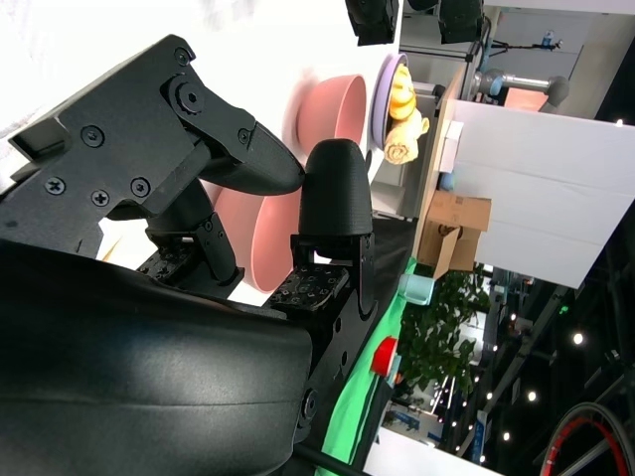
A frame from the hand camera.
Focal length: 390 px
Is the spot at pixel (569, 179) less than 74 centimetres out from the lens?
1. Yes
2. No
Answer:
2.
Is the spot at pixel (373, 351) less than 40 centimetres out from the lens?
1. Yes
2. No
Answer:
2.
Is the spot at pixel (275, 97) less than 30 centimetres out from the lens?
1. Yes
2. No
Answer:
2.
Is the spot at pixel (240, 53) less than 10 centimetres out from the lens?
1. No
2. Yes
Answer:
1.
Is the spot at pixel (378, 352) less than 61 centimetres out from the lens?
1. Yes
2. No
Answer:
2.
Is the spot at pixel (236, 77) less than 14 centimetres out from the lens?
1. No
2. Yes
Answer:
1.
